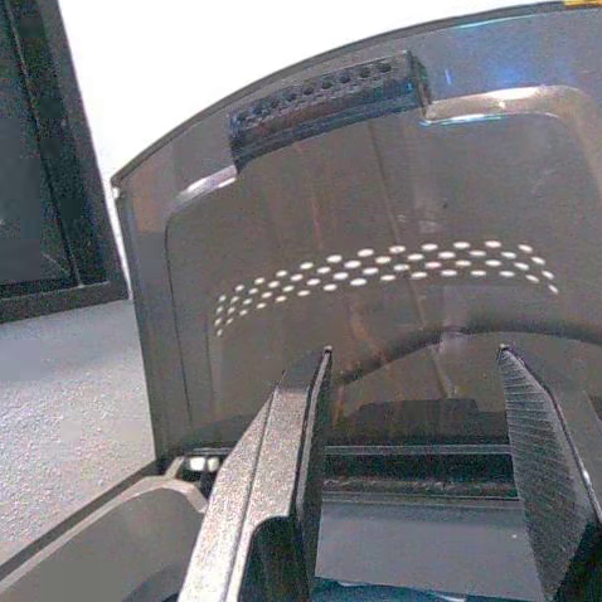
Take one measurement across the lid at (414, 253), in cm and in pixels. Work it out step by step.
Actual span ≈ 27.6 cm
Opposite edges: (385, 35), (440, 442)
Span in the image = √((440 − 385)² + (442 − 35)²) = 411 px
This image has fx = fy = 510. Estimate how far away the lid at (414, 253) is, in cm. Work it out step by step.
Distance from the camera = focal length × actual span ÷ span in the image = 510 × 27.6 ÷ 411 = 34.2 cm
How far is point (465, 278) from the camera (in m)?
0.335
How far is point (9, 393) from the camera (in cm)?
49.0
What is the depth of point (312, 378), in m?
0.091
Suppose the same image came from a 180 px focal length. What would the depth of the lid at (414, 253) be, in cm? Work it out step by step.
Distance from the camera = focal length × actual span ÷ span in the image = 180 × 27.6 ÷ 411 = 12.1 cm
